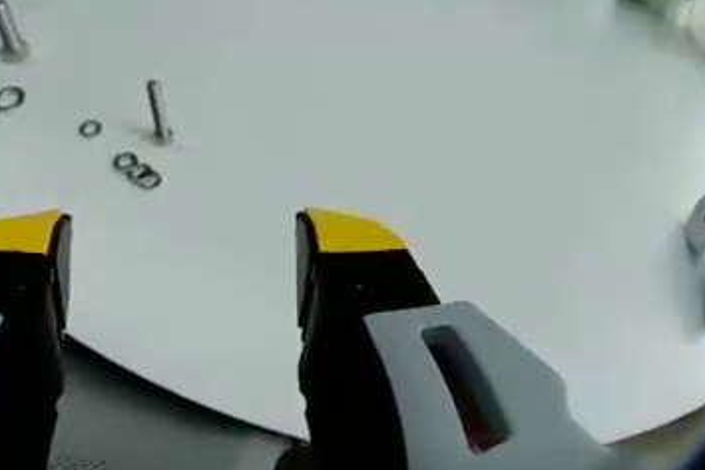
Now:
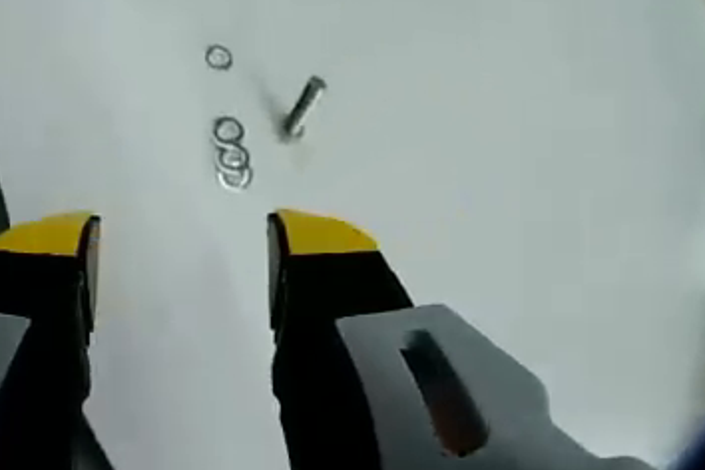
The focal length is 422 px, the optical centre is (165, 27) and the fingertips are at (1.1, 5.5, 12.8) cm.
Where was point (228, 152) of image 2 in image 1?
[133, 171]
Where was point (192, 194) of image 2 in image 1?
[123, 206]
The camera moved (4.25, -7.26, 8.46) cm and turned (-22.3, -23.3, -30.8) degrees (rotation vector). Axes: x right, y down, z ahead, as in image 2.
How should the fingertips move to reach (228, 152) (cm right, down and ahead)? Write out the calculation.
Match in image 1: (133, 171)
Lens distortion: small
Corrected for the turn = (133, 171) rotated by (22.3, 23.3, 30.8) degrees = (275, 19)
Parallax in y = 19 - 152 = -133 px
Pixels from centre = 19 - 27 = -8 px
Depth = (focal length × move down - pixels from centre × move ahead) / parallax = (422 × (-7.26) - (-8) × 8.46) / (-133) = (-3063.72 - (-67.68)) / (-133) = -2996.04 / (-133) = 22.5 cm
Right of the camera ≈ 3.5 cm
Down from the camera ≈ 6.9 cm
Offset = (right, down, depth) - fingertips = (3.5, 6.9, 22.5) - (1.1, 5.5, 12.8) = (2.4, 1.4, 9.7) cm
Between the fingers? no
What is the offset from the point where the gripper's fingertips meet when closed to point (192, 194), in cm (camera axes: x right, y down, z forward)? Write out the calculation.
Match in image 1: (123, 206)
Lens distortion: small
Corrected for the turn = (123, 206) rotated by (22.3, 23.3, 30.8) degrees = (250, 40)
Parallax in y = 40 - 194 = -154 px
Pixels from centre = 40 - 27 = 13 px
Depth = (focal length × move down - pixels from centre × move ahead) / parallax = (422 × (-7.26) - 13 × 8.46) / (-154) = (-3063.72 - 109.98) / (-154) = -3173.7 / (-154) = 20.6 cm
Right of the camera ≈ 1.4 cm
Down from the camera ≈ 8.6 cm
Offset = (right, down, depth) - fingertips = (1.4, 8.6, 20.6) - (1.1, 5.5, 12.8) = (0.3, 3.1, 7.8) cm
Between the fingers? no
